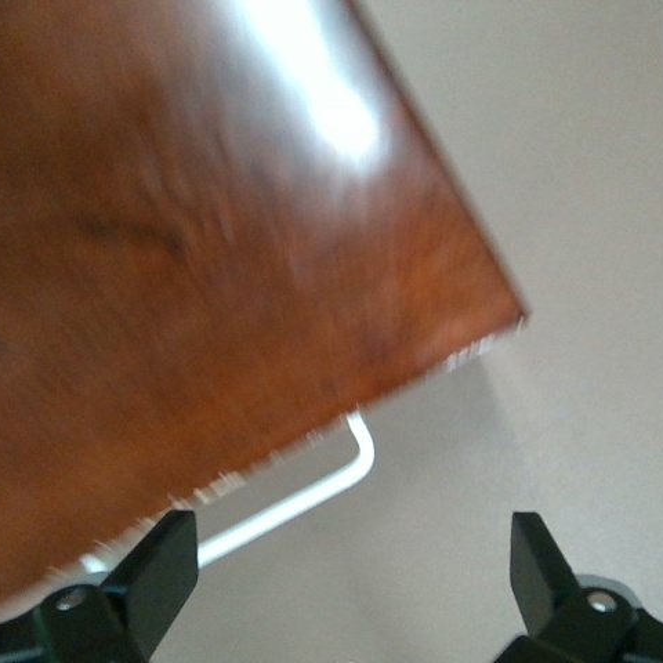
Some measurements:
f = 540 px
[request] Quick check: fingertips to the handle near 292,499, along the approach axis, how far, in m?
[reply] approximately 0.261m
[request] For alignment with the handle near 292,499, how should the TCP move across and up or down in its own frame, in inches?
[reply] left by 2.6in, down by 3.6in
